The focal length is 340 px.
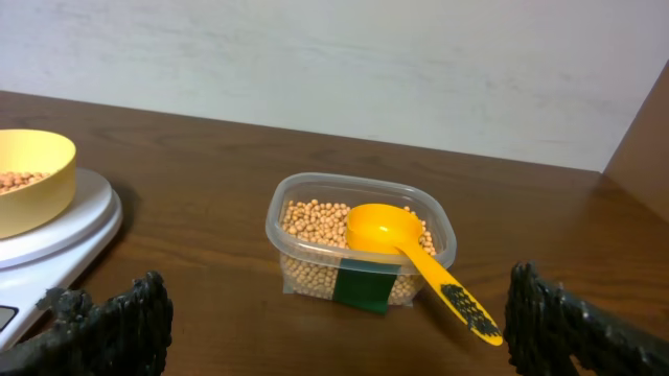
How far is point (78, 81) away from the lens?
562 mm

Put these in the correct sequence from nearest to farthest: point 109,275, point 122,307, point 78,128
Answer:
point 122,307 → point 109,275 → point 78,128

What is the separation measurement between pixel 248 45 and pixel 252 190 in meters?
0.26

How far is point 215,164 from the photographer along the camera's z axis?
473mm

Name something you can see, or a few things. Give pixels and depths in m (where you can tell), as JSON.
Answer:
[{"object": "green label", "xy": [365, 286], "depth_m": 0.276}, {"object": "pale yellow-green bowl", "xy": [30, 179]}, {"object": "white scale", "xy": [63, 235], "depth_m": 0.275}, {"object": "yellow scoop", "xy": [412, 256], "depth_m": 0.254}, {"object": "clear tub", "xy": [319, 254]}]

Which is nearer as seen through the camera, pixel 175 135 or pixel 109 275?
pixel 109 275

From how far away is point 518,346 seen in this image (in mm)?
84

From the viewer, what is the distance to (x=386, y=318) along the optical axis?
293 millimetres

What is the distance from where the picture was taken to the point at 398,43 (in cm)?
54.5

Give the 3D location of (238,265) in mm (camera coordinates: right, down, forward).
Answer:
(-87, 75, 321)

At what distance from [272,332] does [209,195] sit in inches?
7.99

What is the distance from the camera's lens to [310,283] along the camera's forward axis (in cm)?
28.4

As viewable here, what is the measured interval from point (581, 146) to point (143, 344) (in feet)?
2.58

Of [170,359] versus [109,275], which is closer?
[170,359]

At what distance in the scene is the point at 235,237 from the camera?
0.35 metres

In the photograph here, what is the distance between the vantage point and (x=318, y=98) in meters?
0.59

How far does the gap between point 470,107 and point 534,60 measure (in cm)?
12.3

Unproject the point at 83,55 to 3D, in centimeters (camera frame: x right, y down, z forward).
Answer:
(-40.0, -21.0, 54.1)
